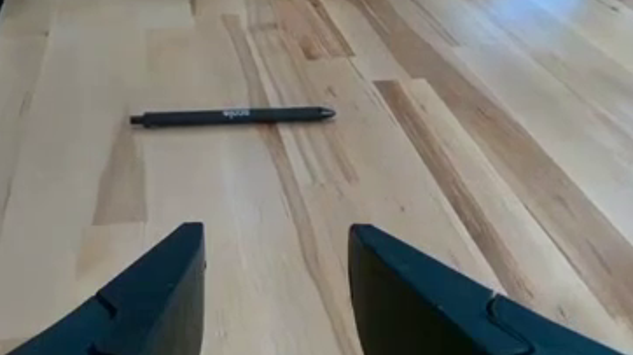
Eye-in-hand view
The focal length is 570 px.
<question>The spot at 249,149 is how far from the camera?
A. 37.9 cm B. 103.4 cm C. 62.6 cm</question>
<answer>A. 37.9 cm</answer>
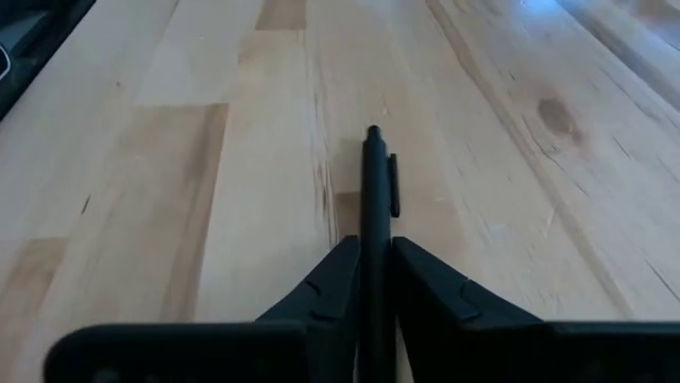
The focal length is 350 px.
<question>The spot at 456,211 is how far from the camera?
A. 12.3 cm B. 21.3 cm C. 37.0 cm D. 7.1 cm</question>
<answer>A. 12.3 cm</answer>
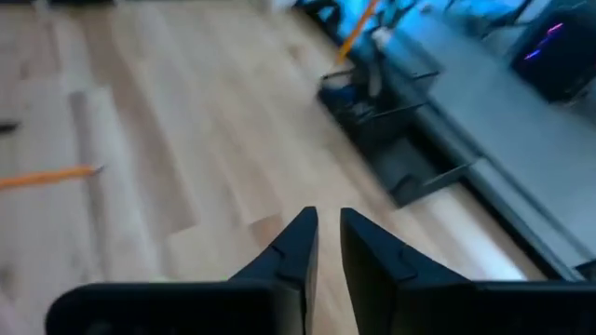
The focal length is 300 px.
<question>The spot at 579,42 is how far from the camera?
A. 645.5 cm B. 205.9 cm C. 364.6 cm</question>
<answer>B. 205.9 cm</answer>
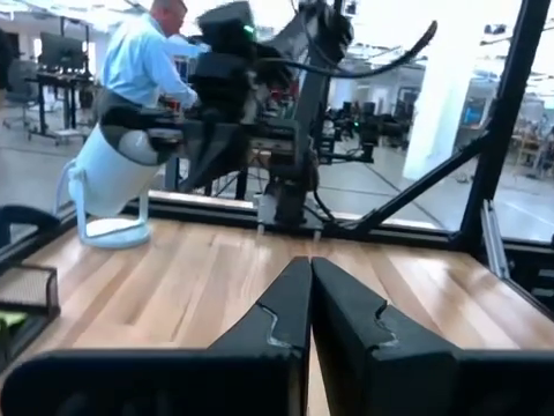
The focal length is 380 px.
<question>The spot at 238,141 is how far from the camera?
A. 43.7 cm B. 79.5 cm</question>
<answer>A. 43.7 cm</answer>
